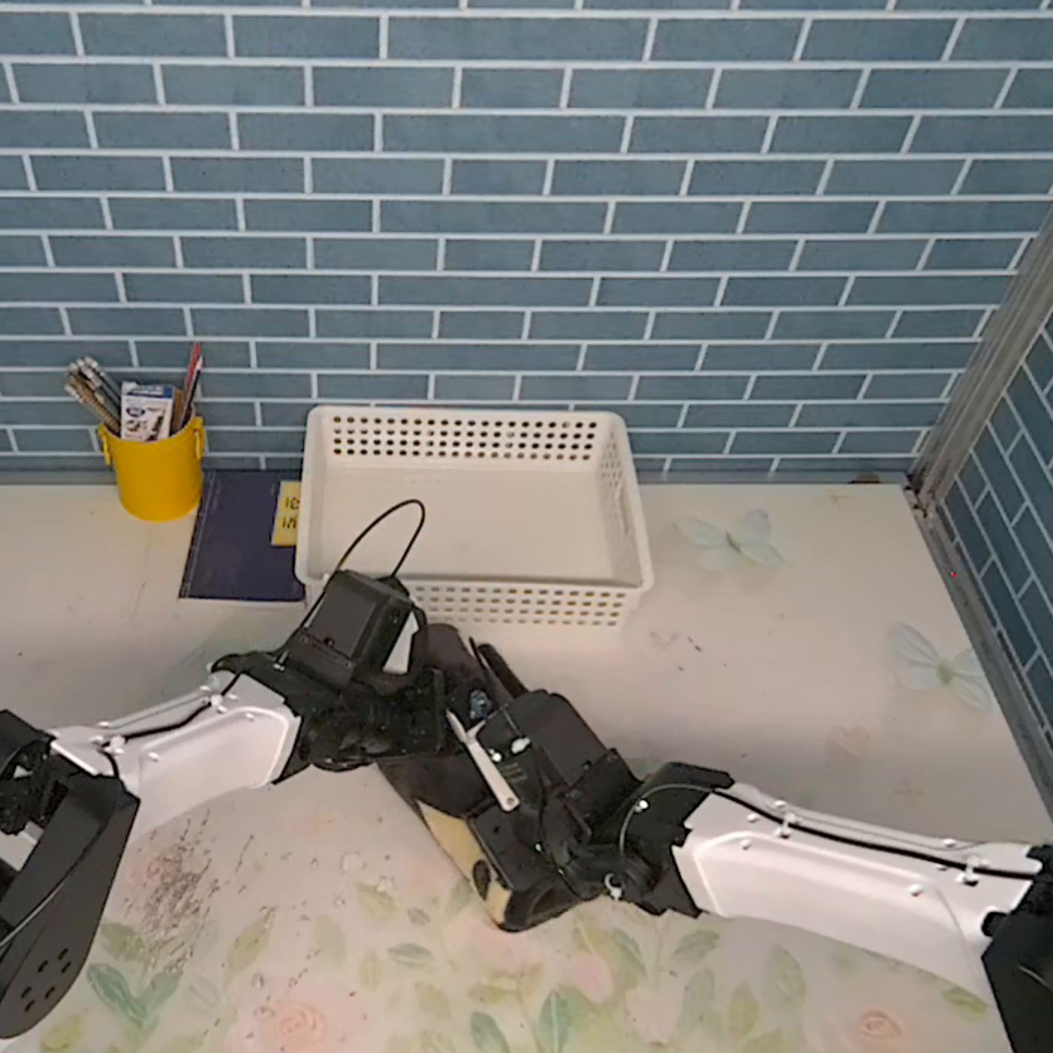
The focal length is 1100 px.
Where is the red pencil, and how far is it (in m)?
(195, 363), 1.128 m
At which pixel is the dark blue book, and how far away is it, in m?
(237, 505), 1.197 m
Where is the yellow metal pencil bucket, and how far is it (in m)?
(158, 480), 1.165 m
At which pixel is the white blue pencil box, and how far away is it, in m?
(147, 409), 1.070 m
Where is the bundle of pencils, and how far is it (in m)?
(84, 379), 1.074 m
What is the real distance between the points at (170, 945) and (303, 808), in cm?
15.9
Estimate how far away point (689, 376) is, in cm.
116.3
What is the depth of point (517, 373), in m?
1.157
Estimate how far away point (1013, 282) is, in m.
1.075
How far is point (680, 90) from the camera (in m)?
0.927
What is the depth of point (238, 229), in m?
1.031
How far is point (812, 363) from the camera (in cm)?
115.8
